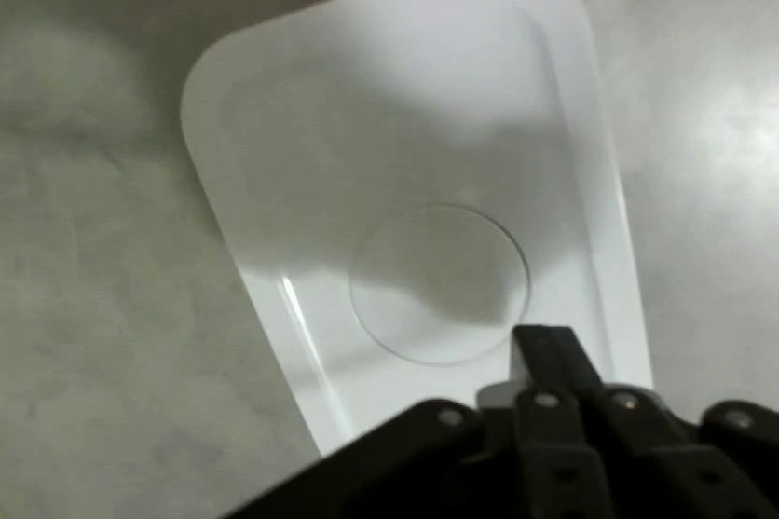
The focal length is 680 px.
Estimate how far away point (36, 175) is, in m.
0.363
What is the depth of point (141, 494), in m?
0.464
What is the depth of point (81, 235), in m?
0.378
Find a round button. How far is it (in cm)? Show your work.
Location: (431, 322)
Endpoints: (350, 285), (528, 285)
Size in pixels = 528 − 350 = 178 px
True size ≈ 4.8 cm
Distance = focal length × true size / size in pixels = 680 × 4.8 / 178 = 18.3 cm
